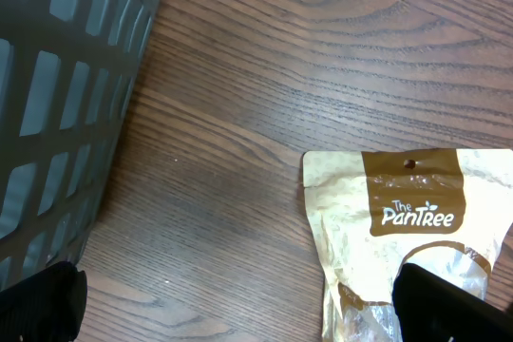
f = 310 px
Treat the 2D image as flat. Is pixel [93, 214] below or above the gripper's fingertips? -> Pixel [93, 214] appears above the gripper's fingertips in the 2D image.
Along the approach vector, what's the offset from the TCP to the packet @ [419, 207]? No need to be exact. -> 11 cm forward.
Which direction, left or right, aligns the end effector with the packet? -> For the packet, it's right.
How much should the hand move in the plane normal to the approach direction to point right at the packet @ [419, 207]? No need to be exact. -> Shift 13 cm right and 5 cm down.
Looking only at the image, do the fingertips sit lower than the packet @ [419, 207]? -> Yes.
